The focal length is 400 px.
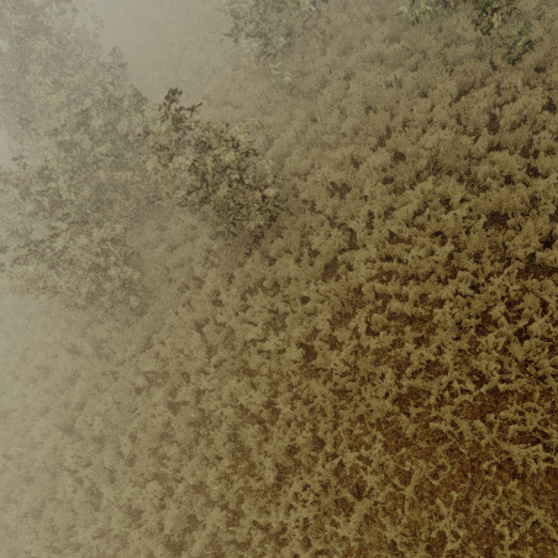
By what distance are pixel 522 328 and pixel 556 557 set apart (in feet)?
12.9

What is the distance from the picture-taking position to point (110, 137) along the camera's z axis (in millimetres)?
11566

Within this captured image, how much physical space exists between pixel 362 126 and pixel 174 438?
9.87 m

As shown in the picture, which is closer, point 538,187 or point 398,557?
point 398,557

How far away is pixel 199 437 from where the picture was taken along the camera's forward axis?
30.2 ft

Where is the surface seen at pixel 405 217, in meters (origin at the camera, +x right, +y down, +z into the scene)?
(3.13, -1.45, 9.77)

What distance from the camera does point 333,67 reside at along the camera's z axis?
46.6 ft

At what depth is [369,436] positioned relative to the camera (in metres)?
7.54

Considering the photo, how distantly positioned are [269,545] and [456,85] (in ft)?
40.6

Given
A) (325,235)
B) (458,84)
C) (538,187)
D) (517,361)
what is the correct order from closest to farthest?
(517,361), (538,187), (325,235), (458,84)

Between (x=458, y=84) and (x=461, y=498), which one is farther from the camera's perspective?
(x=458, y=84)

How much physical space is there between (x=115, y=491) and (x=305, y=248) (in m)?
7.75

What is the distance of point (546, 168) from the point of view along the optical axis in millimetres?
8800

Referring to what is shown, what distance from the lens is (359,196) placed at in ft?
36.1

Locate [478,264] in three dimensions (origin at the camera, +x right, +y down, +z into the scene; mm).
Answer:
(4131, -261, 8035)

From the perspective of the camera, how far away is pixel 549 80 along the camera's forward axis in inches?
399

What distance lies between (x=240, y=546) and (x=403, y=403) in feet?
14.8

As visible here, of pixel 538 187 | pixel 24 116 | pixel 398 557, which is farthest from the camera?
pixel 24 116

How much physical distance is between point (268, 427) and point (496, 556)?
4816mm

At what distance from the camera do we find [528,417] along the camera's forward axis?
6.54 meters

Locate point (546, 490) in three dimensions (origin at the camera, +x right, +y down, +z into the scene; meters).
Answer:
(4.50, 3.57, 6.10)

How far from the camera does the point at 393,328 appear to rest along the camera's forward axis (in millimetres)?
8296

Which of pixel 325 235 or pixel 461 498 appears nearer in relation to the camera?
pixel 461 498
